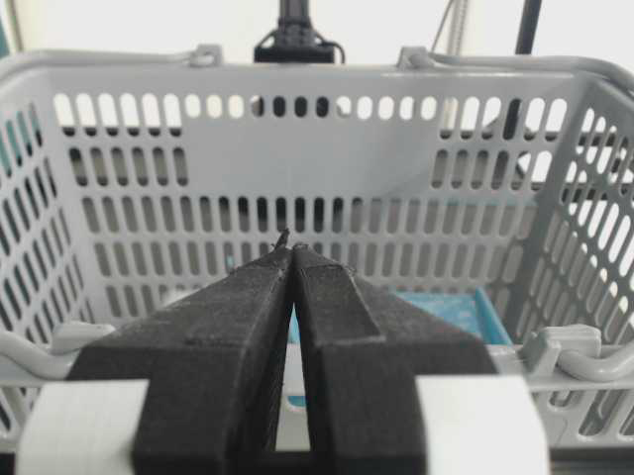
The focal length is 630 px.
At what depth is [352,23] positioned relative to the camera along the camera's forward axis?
0.941 meters

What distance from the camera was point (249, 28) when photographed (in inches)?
37.39

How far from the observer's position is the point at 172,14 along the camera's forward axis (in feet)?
3.092

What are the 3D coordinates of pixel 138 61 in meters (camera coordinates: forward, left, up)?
(0.363, 0.097, 0.099)

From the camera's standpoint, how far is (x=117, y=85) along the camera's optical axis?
0.369 m

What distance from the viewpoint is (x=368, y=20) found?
94.0 cm

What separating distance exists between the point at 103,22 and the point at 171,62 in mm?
671

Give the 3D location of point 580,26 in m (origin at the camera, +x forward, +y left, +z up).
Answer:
(0.994, -0.435, 0.329)

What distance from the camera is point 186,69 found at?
363 millimetres

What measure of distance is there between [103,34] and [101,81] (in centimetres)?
66.1

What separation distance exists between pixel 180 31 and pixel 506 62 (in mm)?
689

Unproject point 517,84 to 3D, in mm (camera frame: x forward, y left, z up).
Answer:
(371, -125, 88)

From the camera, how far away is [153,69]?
36.4cm

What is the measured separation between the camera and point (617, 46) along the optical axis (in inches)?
39.81

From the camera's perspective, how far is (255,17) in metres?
0.941
